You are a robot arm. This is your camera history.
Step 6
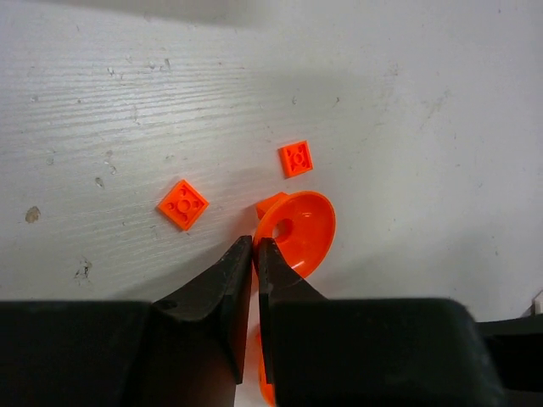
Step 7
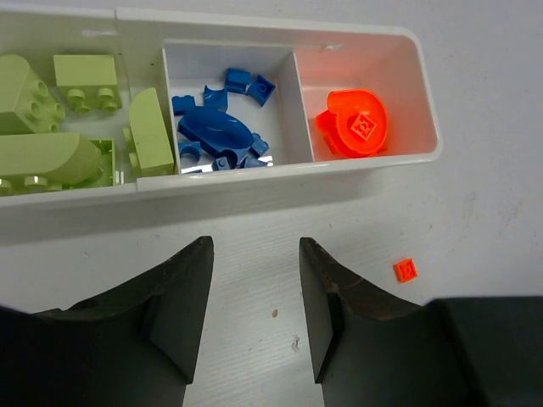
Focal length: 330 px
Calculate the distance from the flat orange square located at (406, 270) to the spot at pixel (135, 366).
254 mm
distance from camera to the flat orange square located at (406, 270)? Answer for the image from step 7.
277 mm
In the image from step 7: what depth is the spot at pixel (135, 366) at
64 mm
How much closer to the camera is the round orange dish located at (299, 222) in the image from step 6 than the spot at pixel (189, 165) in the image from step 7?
63 mm
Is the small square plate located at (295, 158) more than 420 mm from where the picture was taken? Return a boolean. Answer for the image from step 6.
false
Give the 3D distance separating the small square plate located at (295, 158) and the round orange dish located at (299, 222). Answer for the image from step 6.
36 mm
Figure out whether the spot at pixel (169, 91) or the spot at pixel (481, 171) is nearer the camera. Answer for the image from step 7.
the spot at pixel (169, 91)
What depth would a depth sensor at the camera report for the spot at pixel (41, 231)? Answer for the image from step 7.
200 mm
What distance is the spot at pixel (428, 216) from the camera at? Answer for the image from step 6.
251 mm
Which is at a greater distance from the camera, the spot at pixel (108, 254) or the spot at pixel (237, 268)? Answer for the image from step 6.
the spot at pixel (108, 254)
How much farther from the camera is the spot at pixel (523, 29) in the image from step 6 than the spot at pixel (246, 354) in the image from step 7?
109 mm
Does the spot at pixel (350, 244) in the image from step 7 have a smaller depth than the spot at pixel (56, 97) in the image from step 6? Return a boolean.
false
